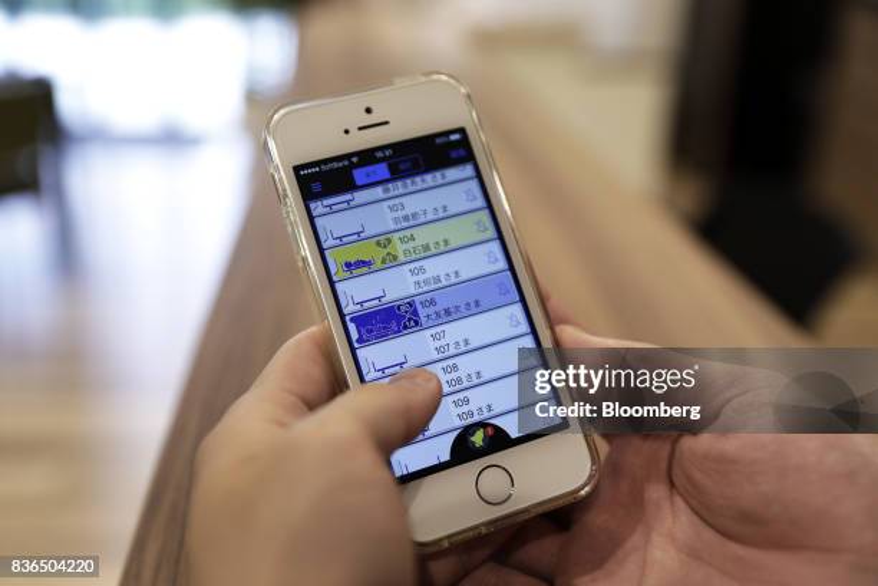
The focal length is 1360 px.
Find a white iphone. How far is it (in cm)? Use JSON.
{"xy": [429, 293], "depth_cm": 35.7}
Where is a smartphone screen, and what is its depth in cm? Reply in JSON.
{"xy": [425, 289], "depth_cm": 35.8}
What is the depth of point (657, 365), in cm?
36.0
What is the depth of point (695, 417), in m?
0.357
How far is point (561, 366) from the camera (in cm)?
36.3
